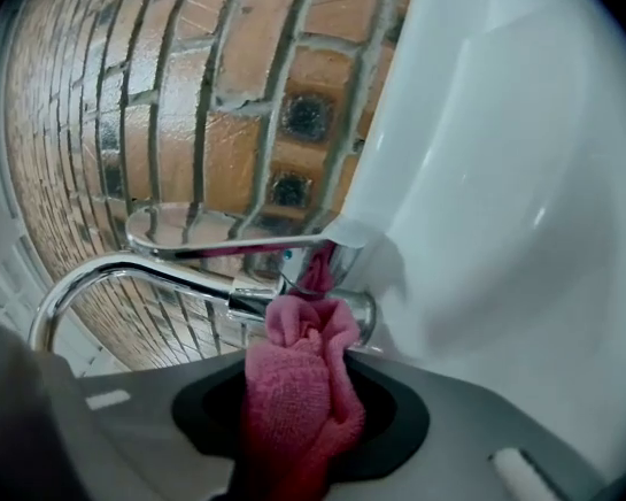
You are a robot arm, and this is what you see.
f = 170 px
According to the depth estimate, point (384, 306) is 12 cm from the camera.
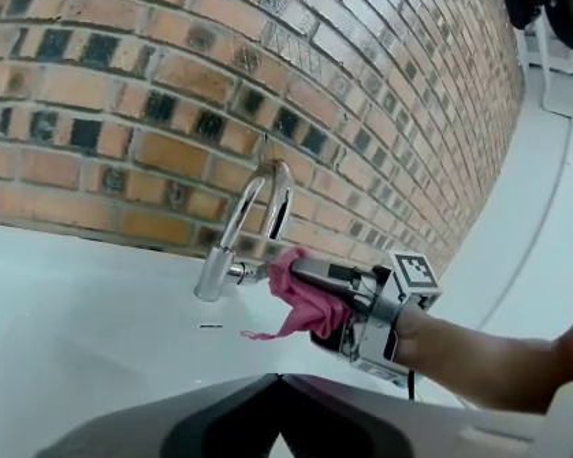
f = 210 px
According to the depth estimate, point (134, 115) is 25 cm from the camera.
